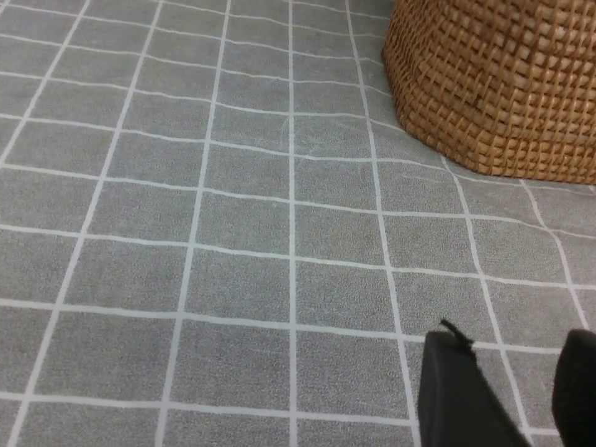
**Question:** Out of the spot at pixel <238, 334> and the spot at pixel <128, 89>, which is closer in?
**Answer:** Closer: the spot at pixel <238, 334>

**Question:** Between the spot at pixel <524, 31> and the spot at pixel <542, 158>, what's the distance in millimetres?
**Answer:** Looks like 80 millimetres.

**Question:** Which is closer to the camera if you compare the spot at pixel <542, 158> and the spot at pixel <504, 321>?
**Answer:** The spot at pixel <504, 321>, by the look of it.

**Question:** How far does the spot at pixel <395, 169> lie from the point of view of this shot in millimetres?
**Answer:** About 330 millimetres.

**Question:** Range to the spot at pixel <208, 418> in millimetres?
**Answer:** About 205 millimetres.

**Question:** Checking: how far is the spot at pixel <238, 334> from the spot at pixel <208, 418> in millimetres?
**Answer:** Roughly 38 millimetres.

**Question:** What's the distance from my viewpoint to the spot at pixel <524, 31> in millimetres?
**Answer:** The depth is 290 millimetres.

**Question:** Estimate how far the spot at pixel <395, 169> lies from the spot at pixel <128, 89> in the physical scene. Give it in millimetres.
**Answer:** 166 millimetres or so.

